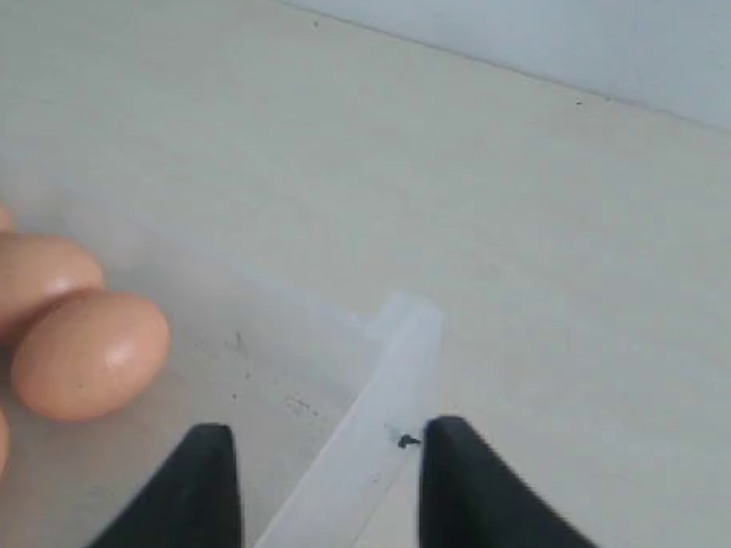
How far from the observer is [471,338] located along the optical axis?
346mm

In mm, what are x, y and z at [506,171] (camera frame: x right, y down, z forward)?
(74, -54, 418)

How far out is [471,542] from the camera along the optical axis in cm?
9.4

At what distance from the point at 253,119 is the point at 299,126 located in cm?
2.6

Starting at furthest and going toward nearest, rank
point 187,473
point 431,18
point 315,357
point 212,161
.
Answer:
point 431,18 → point 212,161 → point 315,357 → point 187,473

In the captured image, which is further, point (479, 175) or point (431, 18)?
point (431, 18)

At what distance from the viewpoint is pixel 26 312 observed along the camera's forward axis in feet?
0.943

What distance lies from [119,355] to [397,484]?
0.372 ft

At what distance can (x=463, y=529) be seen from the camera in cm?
9.7

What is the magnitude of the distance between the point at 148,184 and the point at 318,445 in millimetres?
169

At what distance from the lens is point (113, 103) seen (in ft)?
1.429

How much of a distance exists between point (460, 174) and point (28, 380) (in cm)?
23.7

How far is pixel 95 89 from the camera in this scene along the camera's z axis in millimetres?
443

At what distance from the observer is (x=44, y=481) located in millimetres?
289

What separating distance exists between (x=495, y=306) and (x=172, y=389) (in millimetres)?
146

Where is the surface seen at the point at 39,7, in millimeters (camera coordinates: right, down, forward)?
(-209, -171, 495)

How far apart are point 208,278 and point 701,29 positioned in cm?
28.2

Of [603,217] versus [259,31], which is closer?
[603,217]

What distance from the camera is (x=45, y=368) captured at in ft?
0.883

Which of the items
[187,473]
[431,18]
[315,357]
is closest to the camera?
[187,473]

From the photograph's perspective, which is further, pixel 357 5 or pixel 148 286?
pixel 357 5

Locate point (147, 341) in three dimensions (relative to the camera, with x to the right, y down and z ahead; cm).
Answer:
(-7.9, 2.5, 28.4)

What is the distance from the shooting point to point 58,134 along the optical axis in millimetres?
415
